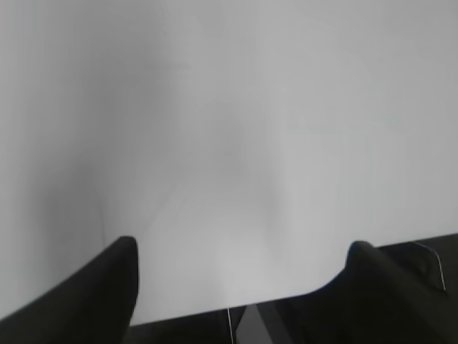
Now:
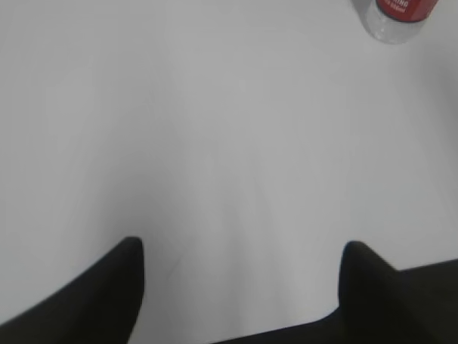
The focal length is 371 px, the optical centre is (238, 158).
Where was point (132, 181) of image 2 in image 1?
[87, 123]
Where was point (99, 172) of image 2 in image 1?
[39, 106]
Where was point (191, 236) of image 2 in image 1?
[168, 201]
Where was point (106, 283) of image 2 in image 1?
on the gripper
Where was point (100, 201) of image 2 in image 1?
[45, 149]
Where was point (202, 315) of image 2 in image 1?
[180, 295]
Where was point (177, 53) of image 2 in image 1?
out of view
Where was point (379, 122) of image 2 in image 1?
[420, 57]
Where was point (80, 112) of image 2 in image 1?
[2, 7]
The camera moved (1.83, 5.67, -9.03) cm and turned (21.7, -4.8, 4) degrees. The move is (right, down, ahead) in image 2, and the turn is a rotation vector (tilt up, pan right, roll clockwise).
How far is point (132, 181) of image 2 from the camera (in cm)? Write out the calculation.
Match in image 1: (87, 123)
Lens distortion: small
Corrected for the turn = (87, 123) rotated by (-21.7, 4.8, -4) degrees = (120, 275)
Disparity in y = 275 - 181 = 94 px
Pixels from centre = 275 - 158 = 117 px
Depth = (focal length · move down - pixels from centre · move ahead) / disparity = (371 · 5.67 - 117 · (-9.03)) / 94 = (2103.57 - (-1056.51)) / 94 = 3160.08 / 94 = 33.6 cm
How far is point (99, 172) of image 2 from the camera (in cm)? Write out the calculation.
Match in image 1: (39, 106)
Lens distortion: small
Corrected for the turn = (39, 106) rotated by (-21.7, 4.8, -4) degrees = (75, 261)
Disparity in y = 261 - 172 = 89 px
Pixels from centre = 261 - 158 = 103 px
Depth = (focal length · move down - pixels from centre · move ahead) / disparity = (371 · 5.67 - 103 · (-9.03)) / 89 = (2103.57 - (-930.09)) / 89 = 3033.66 / 89 = 34.1 cm
